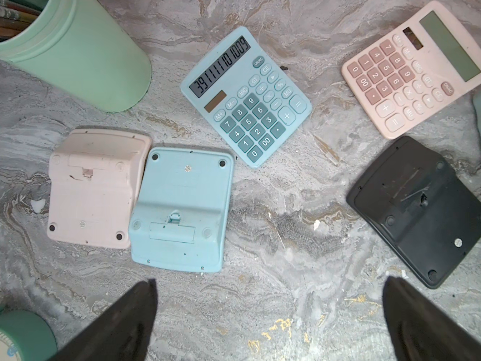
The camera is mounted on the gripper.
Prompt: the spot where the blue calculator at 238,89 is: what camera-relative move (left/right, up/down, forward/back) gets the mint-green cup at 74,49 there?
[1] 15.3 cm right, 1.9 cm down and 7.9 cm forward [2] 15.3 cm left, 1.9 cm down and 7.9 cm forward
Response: [1] 15.3 cm right, 1.9 cm down and 7.9 cm forward

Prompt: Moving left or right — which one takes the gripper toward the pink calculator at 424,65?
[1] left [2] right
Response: [2] right

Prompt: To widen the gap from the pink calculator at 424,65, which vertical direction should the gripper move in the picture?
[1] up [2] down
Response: [2] down

